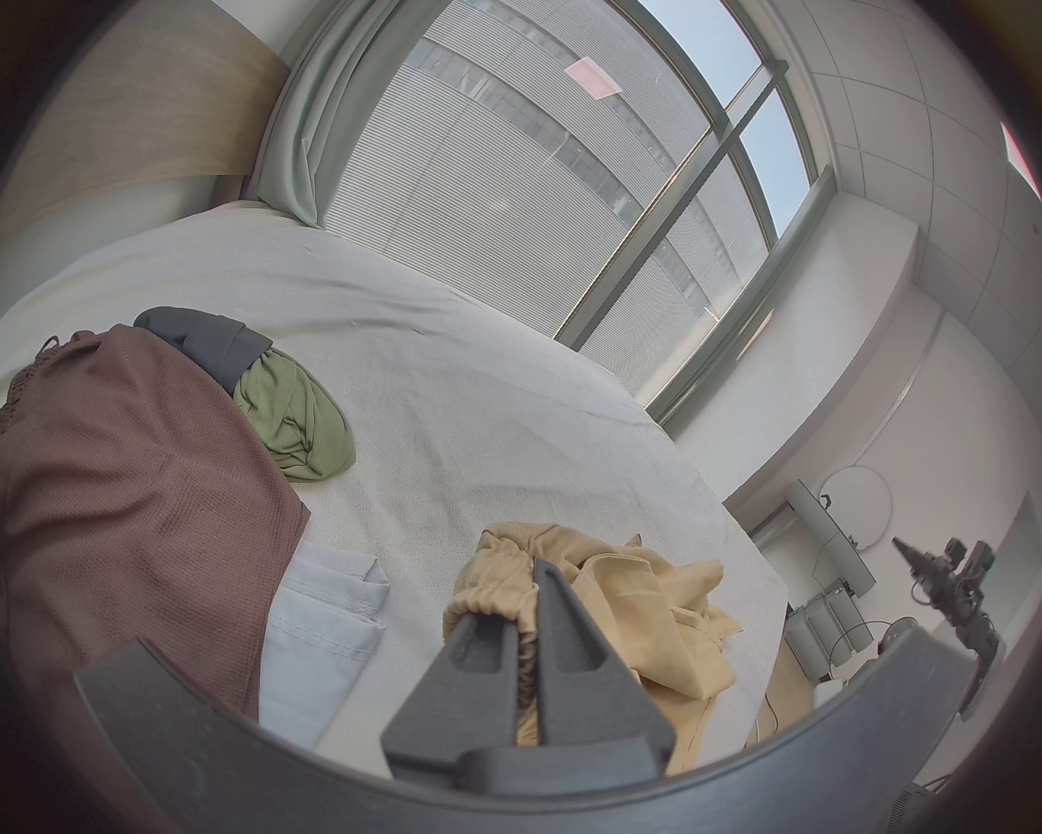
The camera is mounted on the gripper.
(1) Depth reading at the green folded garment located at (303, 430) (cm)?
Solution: ~20.6 cm
